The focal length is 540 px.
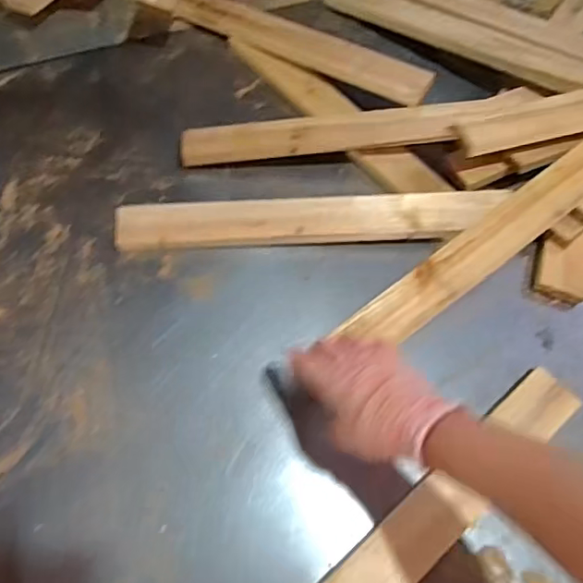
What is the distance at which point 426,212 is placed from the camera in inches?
29.35

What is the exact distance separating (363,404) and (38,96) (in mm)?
701

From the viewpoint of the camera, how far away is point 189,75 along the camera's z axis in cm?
88.6

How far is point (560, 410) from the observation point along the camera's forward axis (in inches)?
25.32

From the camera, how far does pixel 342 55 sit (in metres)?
0.844

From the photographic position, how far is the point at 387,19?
0.923 m

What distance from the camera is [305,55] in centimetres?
86.4

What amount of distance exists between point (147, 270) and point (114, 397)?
0.170m

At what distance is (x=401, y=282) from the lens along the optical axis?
2.240ft

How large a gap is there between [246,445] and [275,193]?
35.7 centimetres

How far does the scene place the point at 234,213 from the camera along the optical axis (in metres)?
0.707

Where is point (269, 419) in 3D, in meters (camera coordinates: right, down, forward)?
(-0.028, 0.148, 0.628)

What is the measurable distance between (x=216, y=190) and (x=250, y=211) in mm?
88

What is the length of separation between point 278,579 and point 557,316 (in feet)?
1.567

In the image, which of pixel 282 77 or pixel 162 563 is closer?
pixel 162 563

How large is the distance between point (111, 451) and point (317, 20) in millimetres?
800

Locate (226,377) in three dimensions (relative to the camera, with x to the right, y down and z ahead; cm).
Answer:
(-8.0, 10.2, 64.6)

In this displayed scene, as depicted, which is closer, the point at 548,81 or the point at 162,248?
the point at 162,248

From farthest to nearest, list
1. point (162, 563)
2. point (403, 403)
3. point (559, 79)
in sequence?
1. point (559, 79)
2. point (162, 563)
3. point (403, 403)

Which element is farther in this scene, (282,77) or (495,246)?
(282,77)

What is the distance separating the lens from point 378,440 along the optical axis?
1.547ft

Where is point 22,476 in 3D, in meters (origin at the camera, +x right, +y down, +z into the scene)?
(-0.292, 0.199, 0.570)

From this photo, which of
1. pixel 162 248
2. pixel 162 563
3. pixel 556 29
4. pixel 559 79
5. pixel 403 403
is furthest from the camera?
pixel 556 29
